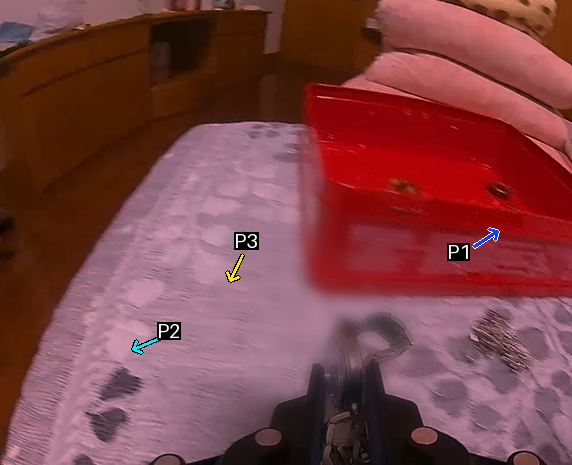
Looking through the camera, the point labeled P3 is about 7.4 in away.
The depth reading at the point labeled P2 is 5.8 in.
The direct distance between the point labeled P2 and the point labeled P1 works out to 7.8 in.
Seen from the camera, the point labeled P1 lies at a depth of 6.0 in.
